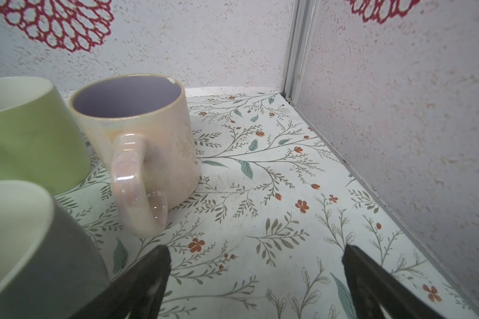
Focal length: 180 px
In the camera image, which side of the grey mug at (56, 261), left or right, is the one farther from the gripper? Answer: Left.
Reading the camera's view from left to right, is the gripper reached before the grey mug at (56, 261)? Answer: No.
For a person standing where the camera is and facing the same way, which hand, right or left, is nearer to the pink mug at (157, 135)? Answer: Left.
Swiping the pink mug at (157, 135) away from the gripper: right or left, from the camera's view? Answer: Left.
